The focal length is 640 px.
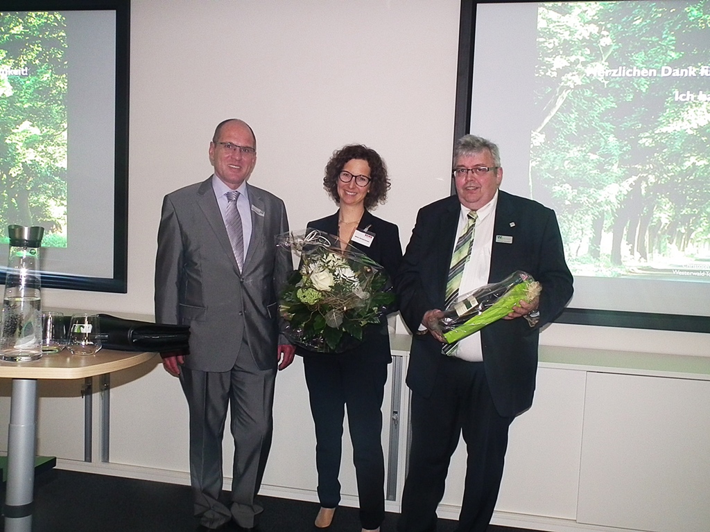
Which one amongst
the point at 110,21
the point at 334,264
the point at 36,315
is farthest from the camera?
the point at 110,21

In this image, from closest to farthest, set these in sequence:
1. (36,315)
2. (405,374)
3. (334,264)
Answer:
(36,315) → (334,264) → (405,374)

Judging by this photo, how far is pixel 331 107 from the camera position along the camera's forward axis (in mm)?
3812

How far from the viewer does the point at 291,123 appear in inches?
152

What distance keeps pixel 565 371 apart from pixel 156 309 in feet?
6.70

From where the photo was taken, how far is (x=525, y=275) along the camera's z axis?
104 inches

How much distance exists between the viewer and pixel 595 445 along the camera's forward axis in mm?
3221

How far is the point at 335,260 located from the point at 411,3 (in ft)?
5.92

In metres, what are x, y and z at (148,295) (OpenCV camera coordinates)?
(-1.32, 0.19, 4.09)

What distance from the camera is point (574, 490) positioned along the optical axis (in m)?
3.27

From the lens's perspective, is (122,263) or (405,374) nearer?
(405,374)

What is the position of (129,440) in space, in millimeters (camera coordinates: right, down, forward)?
(-1343, 1037, 3807)

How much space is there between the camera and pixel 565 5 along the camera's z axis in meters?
3.49

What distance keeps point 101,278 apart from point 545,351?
2.77m

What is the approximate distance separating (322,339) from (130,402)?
1604mm

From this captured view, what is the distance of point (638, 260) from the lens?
137 inches

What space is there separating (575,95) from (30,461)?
3.11 metres

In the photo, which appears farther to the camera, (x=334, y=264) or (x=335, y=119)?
(x=335, y=119)

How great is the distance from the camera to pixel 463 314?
8.63 feet

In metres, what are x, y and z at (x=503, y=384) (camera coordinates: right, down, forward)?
(0.64, 0.51, 2.77)

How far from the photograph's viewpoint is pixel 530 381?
2848 millimetres

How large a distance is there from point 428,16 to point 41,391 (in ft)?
10.4

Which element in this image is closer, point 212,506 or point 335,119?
point 212,506
